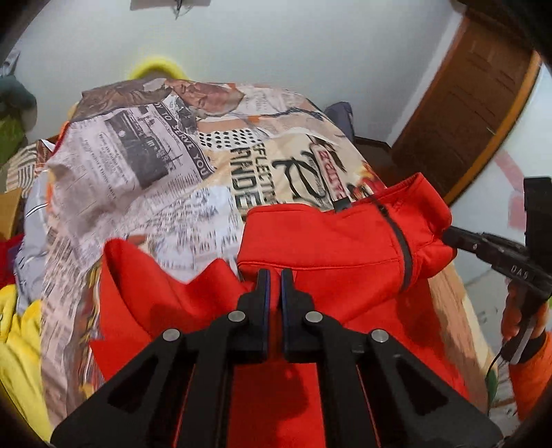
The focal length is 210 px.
In camera coordinates, point (332, 159) has a depth of 0.444 metres.
In camera coordinates, point (340, 139) has a depth of 0.520 metres.
In camera coordinates, point (198, 237) has a depth of 0.256 metres.
In camera coordinates, point (382, 61) has a depth of 1.078 metres.
In camera coordinates, point (117, 177) has a depth of 0.248 metres.
In camera coordinates, point (425, 273) has a depth of 0.148 metres.
From where the picture was taken, point (118, 224) is about 0.271 metres away.
In the real scene, point (117, 177) and point (332, 159) are separated by 0.418 metres, point to point.
